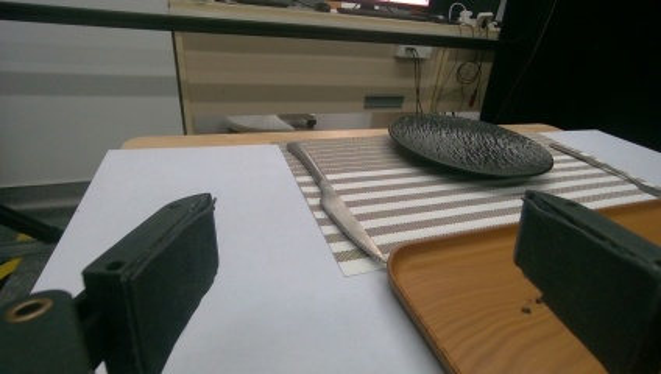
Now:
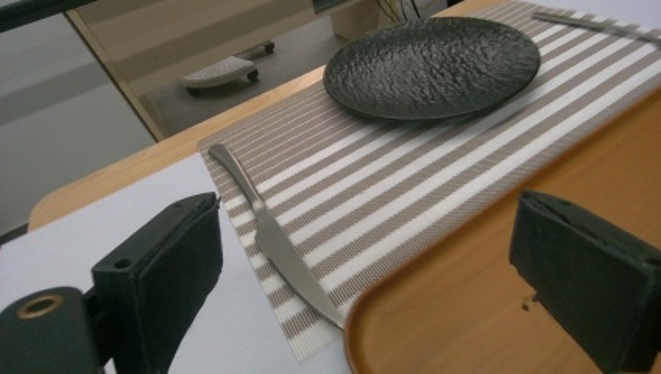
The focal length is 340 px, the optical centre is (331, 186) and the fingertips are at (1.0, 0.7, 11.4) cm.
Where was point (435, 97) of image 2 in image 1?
[471, 164]
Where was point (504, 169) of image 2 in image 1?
[515, 218]
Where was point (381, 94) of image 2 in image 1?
[429, 151]
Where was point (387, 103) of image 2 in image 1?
[434, 156]
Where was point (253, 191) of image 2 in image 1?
[321, 176]
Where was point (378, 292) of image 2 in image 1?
[415, 249]
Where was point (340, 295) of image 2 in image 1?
[383, 249]
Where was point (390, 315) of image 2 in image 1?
[420, 267]
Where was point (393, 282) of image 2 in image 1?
[427, 248]
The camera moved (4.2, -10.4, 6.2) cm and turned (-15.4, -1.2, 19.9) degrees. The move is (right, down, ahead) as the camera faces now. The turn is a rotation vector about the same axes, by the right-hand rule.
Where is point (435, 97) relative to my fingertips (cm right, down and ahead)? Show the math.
In image 1: (471, 164)
Lens distortion: small
Without the rotation = (471, 164) rotated by (15.4, 1.2, -19.9) degrees = (456, 16)
Disparity in y = 16 - 97 = -81 px
Pixels from centre = 16 - 186 = -170 px
Depth = (focal length * move down - pixels from centre * move ahead) / disparity = (340 * (-10.4) - (-170) * 6.2) / (-81) = (-3536 - (-1054)) / (-81) = -2482 / (-81) = 30.6 cm
Right of the camera = (x - centre x) * depth / focal length = (435 - 331) * 30.6 / 340 = 9.4 cm
Down from the camera = (y - centre y) * depth / focal length = (97 - 186) * 30.6 / 340 = -8.0 cm
Offset = (right, down, depth) - fingertips = (9.4, -8.0, 30.6) - (1.0, 0.7, 11.4) = (8.4, -8.7, 19.2) cm
Is that point where the fingertips would close? no
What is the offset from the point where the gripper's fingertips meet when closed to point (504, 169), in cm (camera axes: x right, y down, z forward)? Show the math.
In image 1: (515, 218)
Lens distortion: small
Without the rotation = (515, 218) rotated by (15.4, 1.2, -19.9) degrees = (515, 58)
Disparity in y = 58 - 169 = -111 px
Pixels from centre = 58 - 186 = -128 px
Depth = (focal length * move down - pixels from centre * move ahead) / disparity = (340 * (-10.4) - (-128) * 6.2) / (-111) = (-3536 - (-793.6)) / (-111) = -2742.4 / (-111) = 24.7 cm
Right of the camera = (x - centre x) * depth / focal length = (504 - 331) * 24.7 / 340 = 12.6 cm
Down from the camera = (y - centre y) * depth / focal length = (169 - 186) * 24.7 / 340 = -1.2 cm
Offset = (right, down, depth) - fingertips = (12.6, -1.2, 24.7) - (1.0, 0.7, 11.4) = (11.6, -1.9, 13.3) cm
Is that point where the fingertips would close? no
